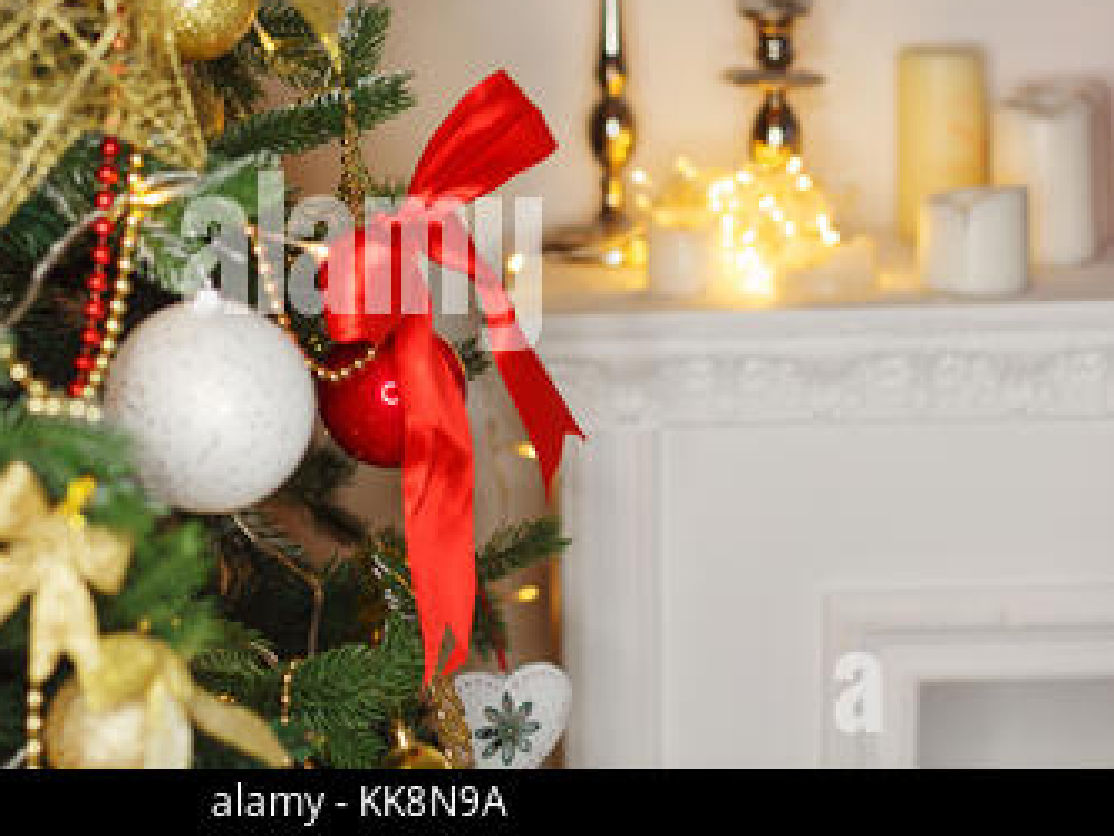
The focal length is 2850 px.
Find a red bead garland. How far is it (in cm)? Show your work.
Position in the image: (98, 265)
Endpoints: (81, 396), (115, 138)
Apparent size = sqrt((115 - 81)**2 + (396 - 138)**2) = 260 px
True size ~ 10.2 cm
Distance from the camera = focal length * true size / apparent size = 2850 * 10.2 / 260 = 111.8 cm
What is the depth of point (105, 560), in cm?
104.1
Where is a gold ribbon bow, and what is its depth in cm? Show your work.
Position in the image: (41, 570)
Endpoints: (11, 466), (81, 673)
Apparent size = sqrt((81 - 11)**2 + (673 - 466)**2) = 219 px
True size ~ 7.9 cm
Distance from the camera = focal length * true size / apparent size = 2850 * 7.9 / 219 = 102.8 cm
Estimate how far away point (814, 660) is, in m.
1.596
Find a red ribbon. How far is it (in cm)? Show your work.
Position in the image: (426, 372)
Endpoints: (426, 680), (480, 85)
Apparent size = sqrt((480 - 426)**2 + (680 - 85)**2) = 597 px
True size ~ 26.3 cm
Distance from the camera = focal length * true size / apparent size = 2850 * 26.3 / 597 = 125.6 cm
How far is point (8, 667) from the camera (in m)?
1.127
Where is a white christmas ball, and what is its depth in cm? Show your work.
Position in the image: (212, 406)
Endpoints: (168, 309), (255, 503)
Apparent size = sqrt((255 - 168)**2 + (503 - 309)**2) = 213 px
True size ~ 8.3 cm
Distance from the camera = focal length * true size / apparent size = 2850 * 8.3 / 213 = 111.1 cm
